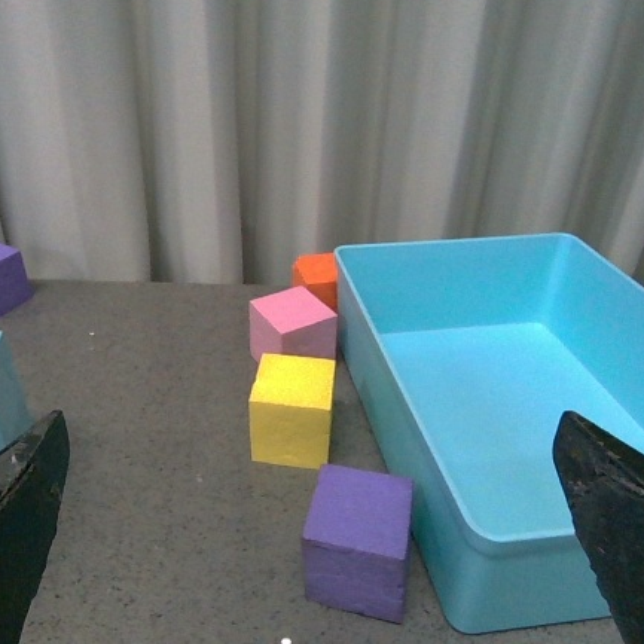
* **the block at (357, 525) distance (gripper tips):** 26 cm
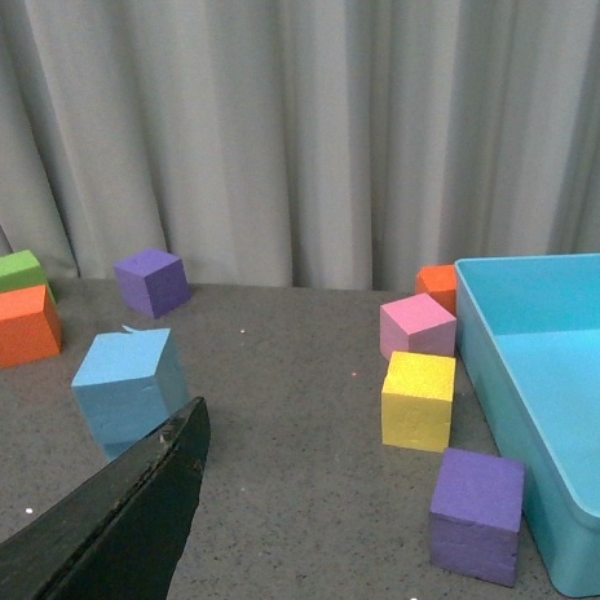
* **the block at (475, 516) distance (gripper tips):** 26 cm
